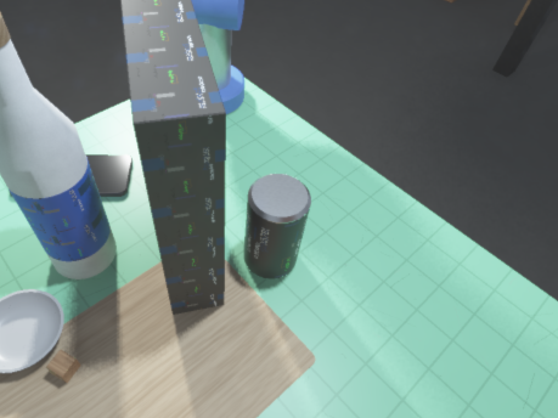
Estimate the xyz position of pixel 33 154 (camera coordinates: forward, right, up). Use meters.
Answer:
(0.342, -0.204, 0.045)

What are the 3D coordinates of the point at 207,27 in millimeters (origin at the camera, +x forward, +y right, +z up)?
(589, -101, 255)

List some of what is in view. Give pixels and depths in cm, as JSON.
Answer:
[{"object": "bottle", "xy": [38, 153], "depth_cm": 34.3}, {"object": "cube", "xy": [63, 366], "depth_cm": 41.1}, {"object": "box", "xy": [178, 139], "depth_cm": 27.8}, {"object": "bowl", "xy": [17, 331], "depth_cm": 44.2}]

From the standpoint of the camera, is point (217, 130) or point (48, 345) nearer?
point (217, 130)

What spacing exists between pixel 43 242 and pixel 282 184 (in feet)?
0.852

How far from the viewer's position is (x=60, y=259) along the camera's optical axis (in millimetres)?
456

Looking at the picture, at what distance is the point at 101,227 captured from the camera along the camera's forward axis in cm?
45.9

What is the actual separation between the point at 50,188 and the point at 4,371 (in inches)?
7.45

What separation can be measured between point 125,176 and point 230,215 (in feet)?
0.518

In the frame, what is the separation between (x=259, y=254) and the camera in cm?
47.9

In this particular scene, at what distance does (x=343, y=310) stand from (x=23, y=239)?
1.309ft

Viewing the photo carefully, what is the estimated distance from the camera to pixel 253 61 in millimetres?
1849

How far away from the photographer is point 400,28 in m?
2.132

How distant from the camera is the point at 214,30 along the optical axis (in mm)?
595

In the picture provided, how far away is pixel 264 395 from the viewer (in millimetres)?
437

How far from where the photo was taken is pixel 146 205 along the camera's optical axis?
566mm
